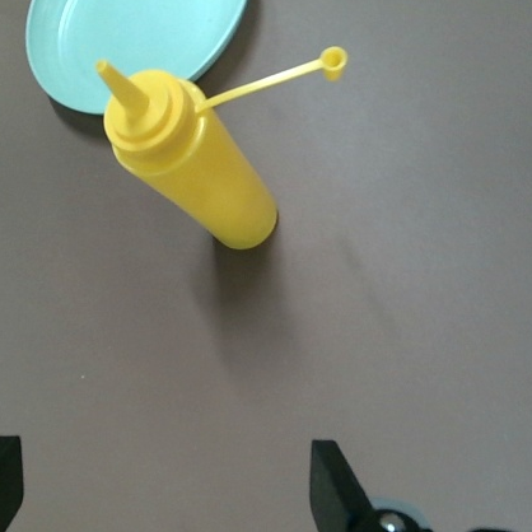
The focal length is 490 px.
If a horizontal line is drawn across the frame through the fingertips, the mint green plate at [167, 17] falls above it.
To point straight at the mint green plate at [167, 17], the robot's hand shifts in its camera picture up.
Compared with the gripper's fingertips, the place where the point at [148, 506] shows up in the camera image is lower.
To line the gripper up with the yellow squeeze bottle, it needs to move 5 mm left.
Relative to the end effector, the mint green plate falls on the left.
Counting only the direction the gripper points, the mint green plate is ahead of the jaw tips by 260 mm.
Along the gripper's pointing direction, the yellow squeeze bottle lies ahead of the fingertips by 54 mm.
